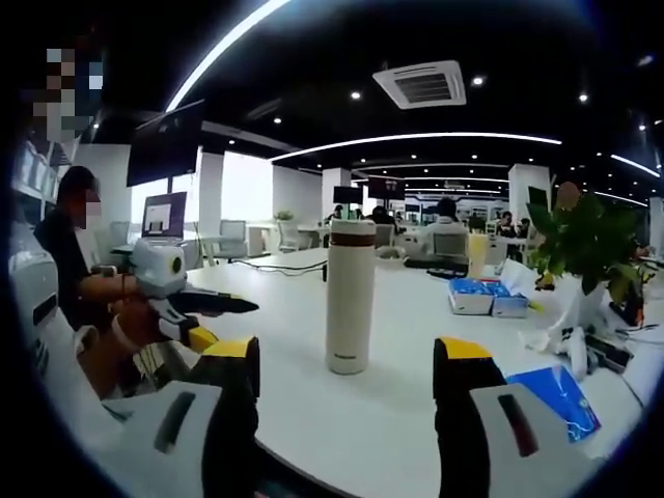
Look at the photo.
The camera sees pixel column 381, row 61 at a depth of 2.01 m.
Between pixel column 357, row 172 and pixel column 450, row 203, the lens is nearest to pixel column 450, row 203.
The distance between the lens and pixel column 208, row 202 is 4.17 m.
